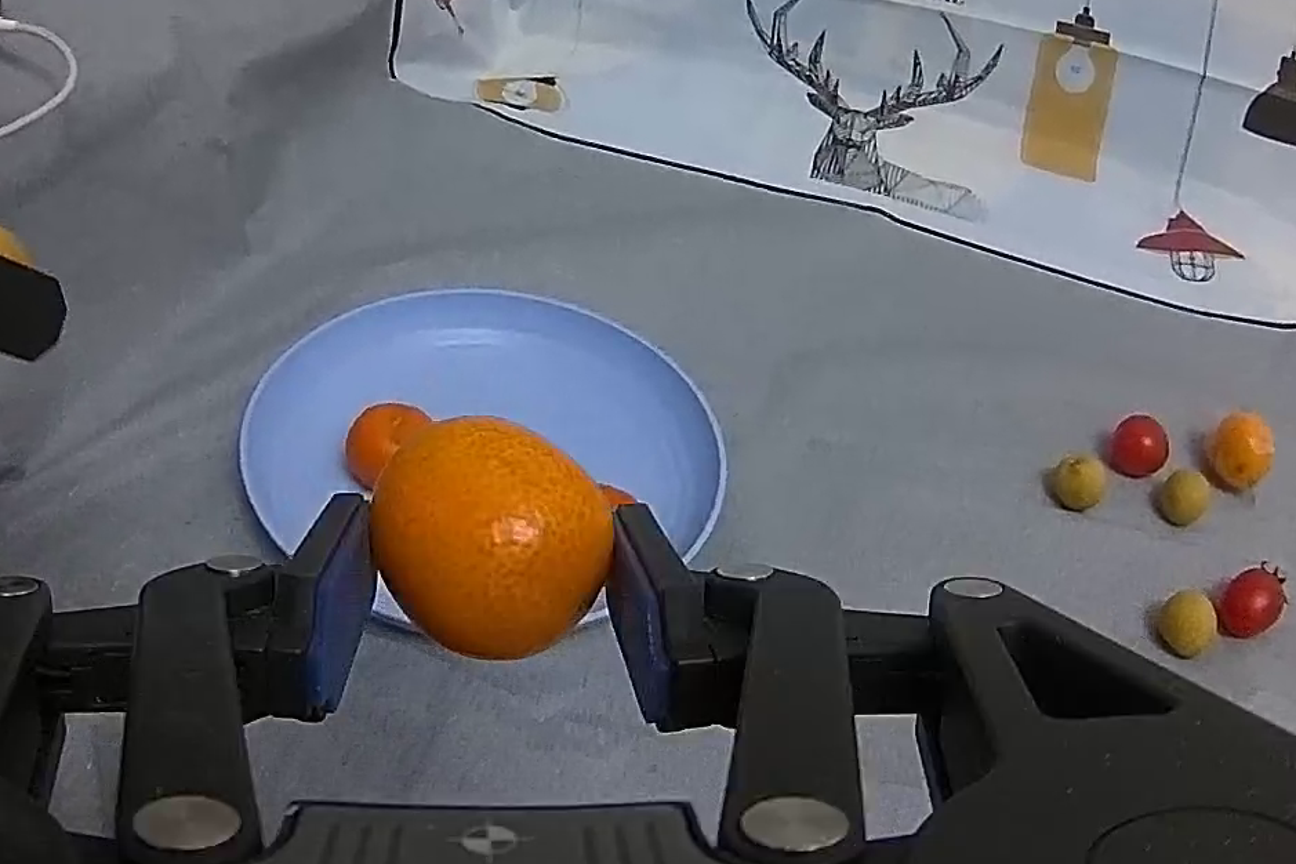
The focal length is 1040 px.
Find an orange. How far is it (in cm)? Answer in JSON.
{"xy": [490, 537], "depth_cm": 12.2}
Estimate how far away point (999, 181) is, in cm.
65.0
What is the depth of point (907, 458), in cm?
44.6
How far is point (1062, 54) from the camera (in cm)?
64.1
